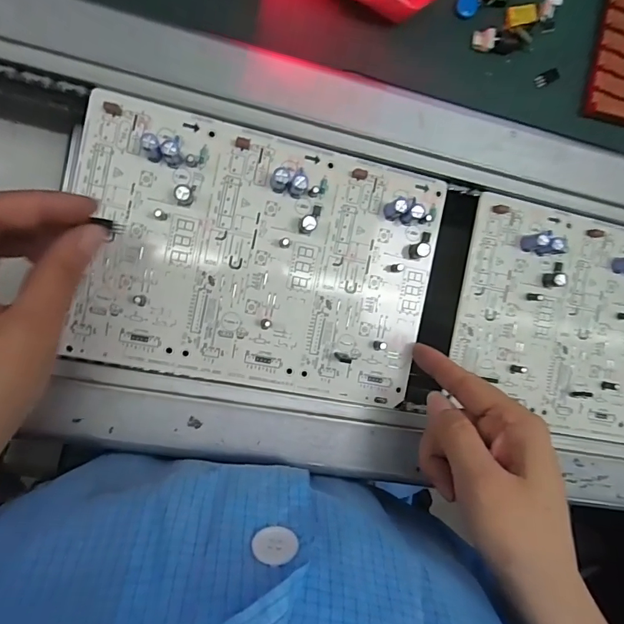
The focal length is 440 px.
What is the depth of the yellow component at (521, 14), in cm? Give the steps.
Endpoints: (504, 19), (538, 13)
Physical size ≈ 2.2 cm
Apparent size = sqrt((538 - 504)^2 + (19 - 13)^2) = 35 px
Depth = focal length * physical size / apparent size = 440 * 2.2 / 35 = 27.7 cm
